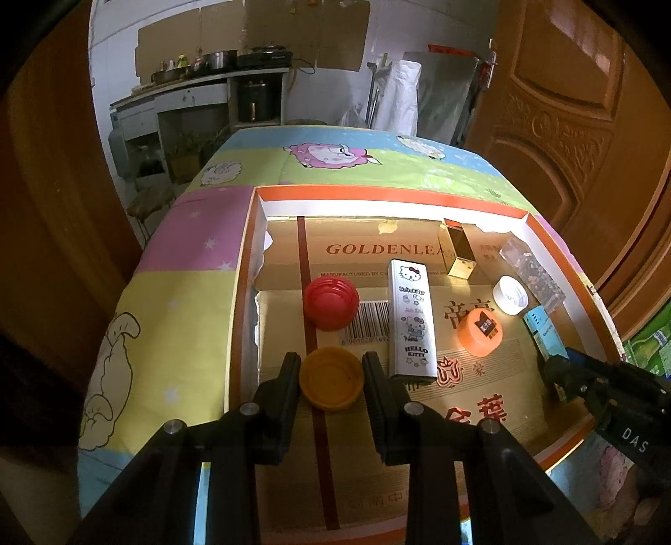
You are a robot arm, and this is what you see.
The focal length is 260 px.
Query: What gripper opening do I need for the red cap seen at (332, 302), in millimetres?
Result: about 31 mm
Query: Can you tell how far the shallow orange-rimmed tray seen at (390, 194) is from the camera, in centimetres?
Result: about 20.7 cm
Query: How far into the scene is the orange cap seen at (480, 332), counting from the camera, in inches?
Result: about 5.4 in
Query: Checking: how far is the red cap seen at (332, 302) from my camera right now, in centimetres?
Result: about 14.2 cm
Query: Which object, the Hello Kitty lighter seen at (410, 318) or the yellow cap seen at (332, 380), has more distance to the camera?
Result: the Hello Kitty lighter
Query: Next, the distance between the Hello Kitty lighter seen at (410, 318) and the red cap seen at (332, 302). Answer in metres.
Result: about 0.044 m
